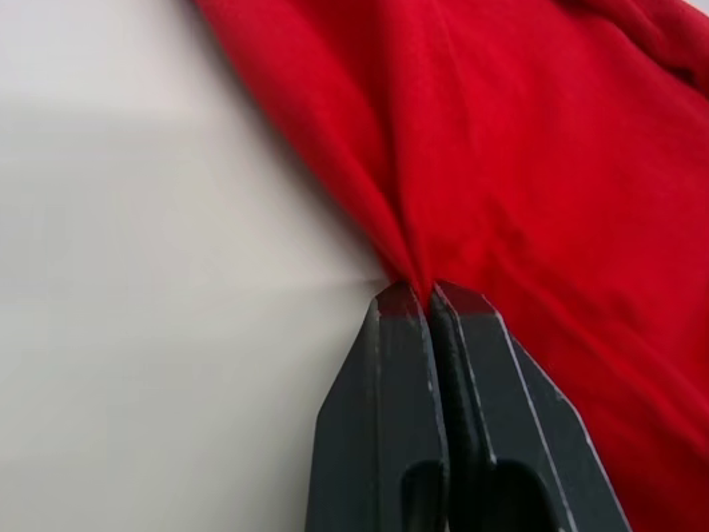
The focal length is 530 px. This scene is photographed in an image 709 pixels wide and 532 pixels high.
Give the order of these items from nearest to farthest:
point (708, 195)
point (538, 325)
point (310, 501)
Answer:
point (310, 501) → point (538, 325) → point (708, 195)

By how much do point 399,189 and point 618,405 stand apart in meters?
0.052

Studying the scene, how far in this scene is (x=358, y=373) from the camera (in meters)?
0.068

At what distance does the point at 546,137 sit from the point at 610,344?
0.184 ft

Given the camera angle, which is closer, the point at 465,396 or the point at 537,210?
the point at 465,396

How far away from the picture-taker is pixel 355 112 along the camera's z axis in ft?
0.343

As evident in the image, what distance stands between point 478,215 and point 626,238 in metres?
0.040

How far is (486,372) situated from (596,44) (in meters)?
0.131

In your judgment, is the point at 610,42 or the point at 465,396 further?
the point at 610,42

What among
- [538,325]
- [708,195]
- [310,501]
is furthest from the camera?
[708,195]

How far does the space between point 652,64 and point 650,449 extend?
0.403 feet

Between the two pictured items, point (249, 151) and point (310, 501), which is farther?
point (249, 151)

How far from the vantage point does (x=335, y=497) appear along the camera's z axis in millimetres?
56

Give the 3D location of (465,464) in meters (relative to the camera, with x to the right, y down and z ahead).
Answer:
(0.013, 0.023, 0.061)

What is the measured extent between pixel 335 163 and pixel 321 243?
0.019 meters

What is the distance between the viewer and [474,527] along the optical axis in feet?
0.204

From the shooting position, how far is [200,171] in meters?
0.109

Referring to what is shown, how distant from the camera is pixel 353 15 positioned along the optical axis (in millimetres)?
113

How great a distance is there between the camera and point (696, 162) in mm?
139

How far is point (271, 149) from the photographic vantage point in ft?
0.376

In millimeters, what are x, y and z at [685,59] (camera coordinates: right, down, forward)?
(101, -63, 155)

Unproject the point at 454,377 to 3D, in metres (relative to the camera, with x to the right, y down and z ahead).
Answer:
(0.013, 0.014, 0.067)

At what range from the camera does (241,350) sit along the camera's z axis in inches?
3.70
